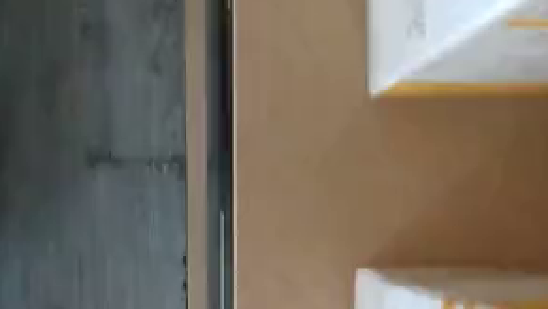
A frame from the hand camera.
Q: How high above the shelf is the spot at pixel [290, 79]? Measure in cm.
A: approx. 0.0 cm
